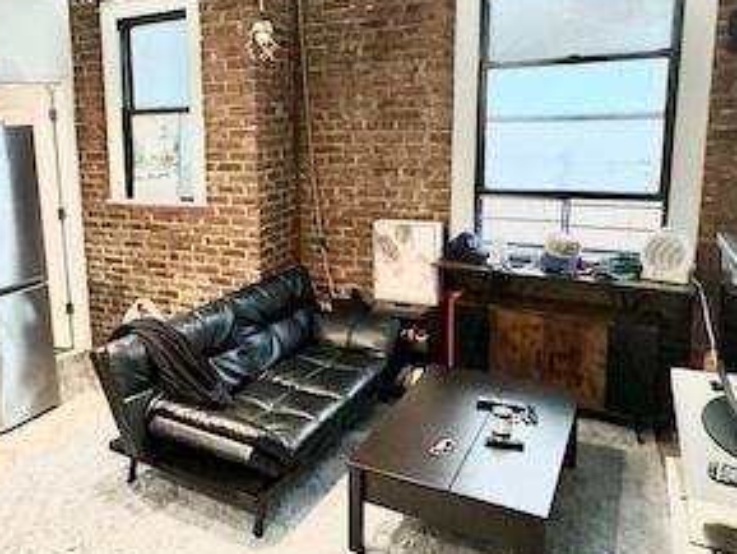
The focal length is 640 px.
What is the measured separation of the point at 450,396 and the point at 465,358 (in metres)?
0.87

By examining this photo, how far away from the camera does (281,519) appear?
2963mm

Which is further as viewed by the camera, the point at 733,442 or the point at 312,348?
the point at 312,348

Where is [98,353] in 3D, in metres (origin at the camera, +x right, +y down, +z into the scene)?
(-1.26, 0.35, 2.79)

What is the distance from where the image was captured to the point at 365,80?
4.35m

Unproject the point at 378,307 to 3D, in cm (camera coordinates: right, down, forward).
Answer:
(0, 18, 439)

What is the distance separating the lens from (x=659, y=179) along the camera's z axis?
13.4 feet

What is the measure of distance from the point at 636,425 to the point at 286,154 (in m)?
2.60

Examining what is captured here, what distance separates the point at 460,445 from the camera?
2.91 m

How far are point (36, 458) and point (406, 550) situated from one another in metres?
1.96

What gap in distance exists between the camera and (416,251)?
439 centimetres

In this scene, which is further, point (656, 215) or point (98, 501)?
point (656, 215)

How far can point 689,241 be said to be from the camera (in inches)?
155

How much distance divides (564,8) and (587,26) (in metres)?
0.17

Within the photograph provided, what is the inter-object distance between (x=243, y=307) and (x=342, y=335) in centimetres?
69

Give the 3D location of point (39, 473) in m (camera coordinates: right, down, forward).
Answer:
(-1.72, 1.02, 3.11)

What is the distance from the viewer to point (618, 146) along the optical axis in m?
4.11

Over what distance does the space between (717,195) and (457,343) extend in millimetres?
1568

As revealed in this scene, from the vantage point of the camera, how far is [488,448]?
291 centimetres

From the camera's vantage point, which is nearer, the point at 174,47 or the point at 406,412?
the point at 406,412

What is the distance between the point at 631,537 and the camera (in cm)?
309
